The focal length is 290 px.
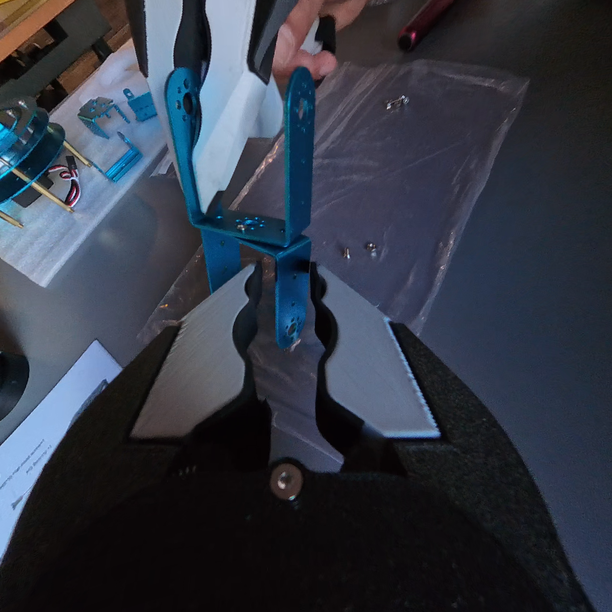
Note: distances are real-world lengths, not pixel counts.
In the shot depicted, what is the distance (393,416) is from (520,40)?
328mm

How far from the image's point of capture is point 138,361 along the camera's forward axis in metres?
0.079

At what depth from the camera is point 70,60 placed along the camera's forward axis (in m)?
0.857

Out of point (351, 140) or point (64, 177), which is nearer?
point (351, 140)

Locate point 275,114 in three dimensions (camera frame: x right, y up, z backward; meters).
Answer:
(-0.018, 0.107, -0.157)

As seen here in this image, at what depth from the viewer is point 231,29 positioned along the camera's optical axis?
0.109 meters

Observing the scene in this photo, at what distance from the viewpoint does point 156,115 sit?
328 mm

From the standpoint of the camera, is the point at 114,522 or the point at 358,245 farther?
the point at 358,245

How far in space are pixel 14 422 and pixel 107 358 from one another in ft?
0.272

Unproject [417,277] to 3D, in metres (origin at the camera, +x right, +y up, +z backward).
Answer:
(0.066, 0.018, -0.178)

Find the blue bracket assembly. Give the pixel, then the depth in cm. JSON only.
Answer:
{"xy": [244, 223], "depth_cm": 13.9}

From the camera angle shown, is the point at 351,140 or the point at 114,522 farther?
the point at 351,140

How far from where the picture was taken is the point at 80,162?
0.328 meters

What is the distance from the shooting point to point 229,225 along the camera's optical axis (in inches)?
5.45

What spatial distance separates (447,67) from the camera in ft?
0.796

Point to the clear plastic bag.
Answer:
[413, 171]

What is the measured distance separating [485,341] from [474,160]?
0.417ft

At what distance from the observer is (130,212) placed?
27.2cm

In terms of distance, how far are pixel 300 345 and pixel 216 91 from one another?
0.134 meters

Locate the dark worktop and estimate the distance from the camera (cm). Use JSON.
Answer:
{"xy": [544, 283], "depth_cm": 16.0}
